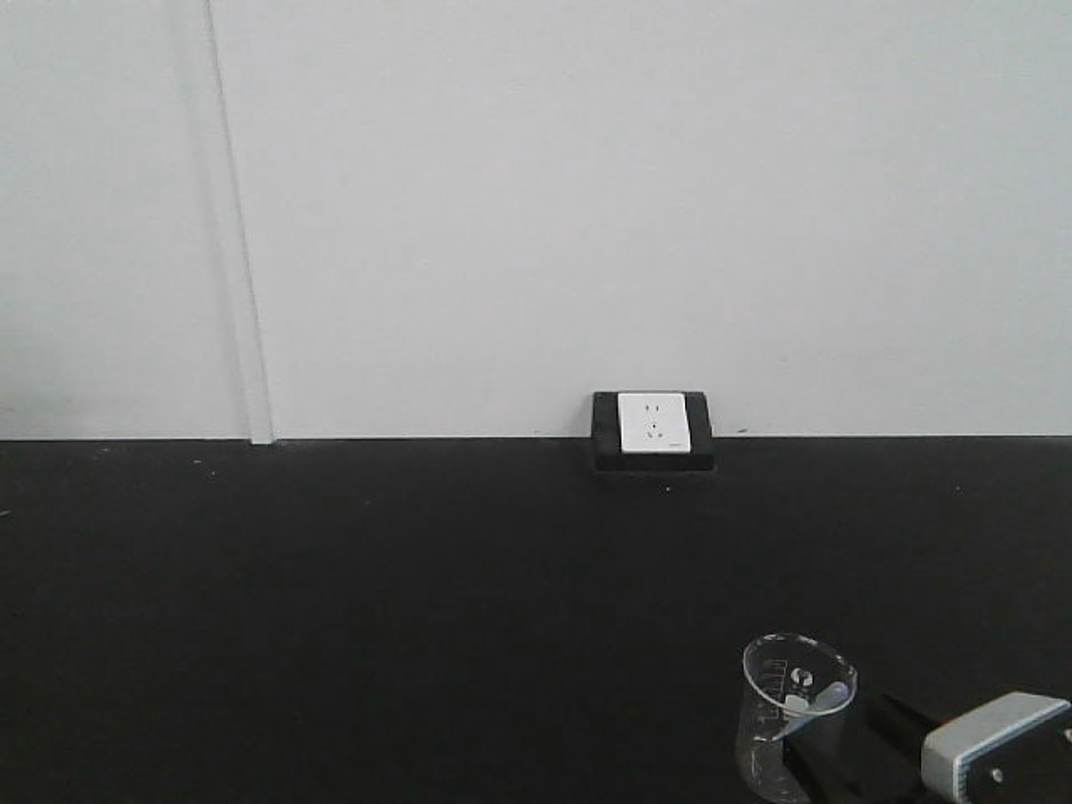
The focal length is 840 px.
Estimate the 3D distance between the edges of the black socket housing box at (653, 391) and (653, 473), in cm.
10.8
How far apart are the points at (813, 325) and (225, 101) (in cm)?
75.0
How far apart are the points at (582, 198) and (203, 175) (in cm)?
44.2
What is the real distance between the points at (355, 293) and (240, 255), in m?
0.143
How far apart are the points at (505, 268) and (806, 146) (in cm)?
38.0
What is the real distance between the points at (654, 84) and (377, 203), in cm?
34.2
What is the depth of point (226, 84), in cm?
91.8
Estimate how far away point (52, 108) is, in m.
0.919
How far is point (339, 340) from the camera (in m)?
1.039
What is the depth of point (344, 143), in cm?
94.3
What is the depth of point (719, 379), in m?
1.067
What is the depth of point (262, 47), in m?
0.902
